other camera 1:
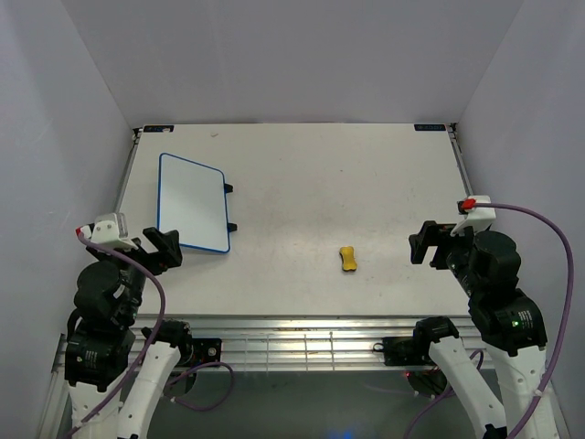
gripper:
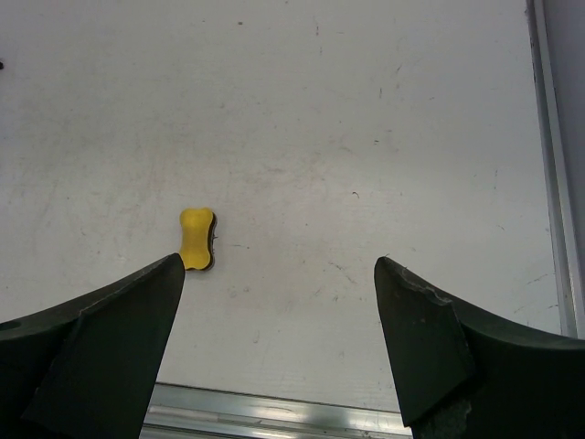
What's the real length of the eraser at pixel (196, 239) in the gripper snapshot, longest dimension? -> approximately 2.8 inches
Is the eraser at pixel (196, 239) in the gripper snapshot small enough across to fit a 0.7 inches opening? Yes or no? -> no
